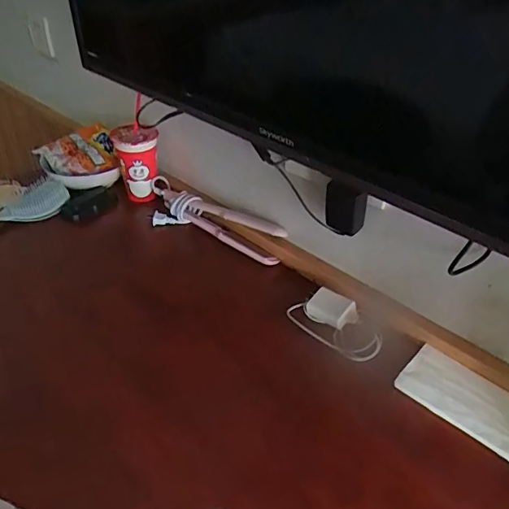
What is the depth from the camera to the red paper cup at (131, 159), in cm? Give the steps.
Edge pixels: (133, 126), (131, 200)
Actual size across the line of sight ~ 14.6 cm
Apparent size = sqrt((133 - 131)**2 + (200 - 126)**2) = 74 px
Focal length ~ 470 px
Distance = focal length * actual size / apparent size = 470 * 14.6 / 74 = 92.7 cm
